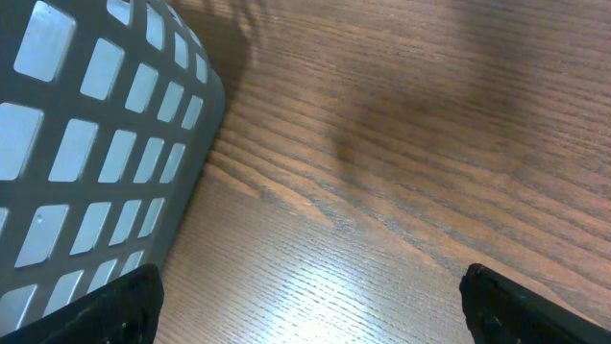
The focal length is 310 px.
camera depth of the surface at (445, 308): 19 cm
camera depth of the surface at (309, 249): 21 cm
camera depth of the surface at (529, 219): 18 cm
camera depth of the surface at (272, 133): 23 cm
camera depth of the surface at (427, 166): 20 cm
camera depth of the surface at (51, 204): 11 cm
